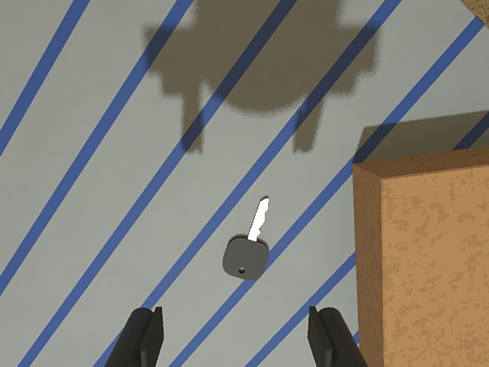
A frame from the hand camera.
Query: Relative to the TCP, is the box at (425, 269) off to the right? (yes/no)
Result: yes
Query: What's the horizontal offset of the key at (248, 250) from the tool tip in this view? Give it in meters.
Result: 0.008 meters to the right
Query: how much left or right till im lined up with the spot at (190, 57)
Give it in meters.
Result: 0.024 meters to the left
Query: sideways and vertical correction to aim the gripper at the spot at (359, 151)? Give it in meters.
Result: 0.070 meters to the right, 0.045 meters up
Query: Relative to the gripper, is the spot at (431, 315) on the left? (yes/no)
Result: no
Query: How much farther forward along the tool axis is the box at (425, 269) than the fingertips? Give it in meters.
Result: 0.052 meters
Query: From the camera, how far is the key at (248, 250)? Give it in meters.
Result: 0.195 meters
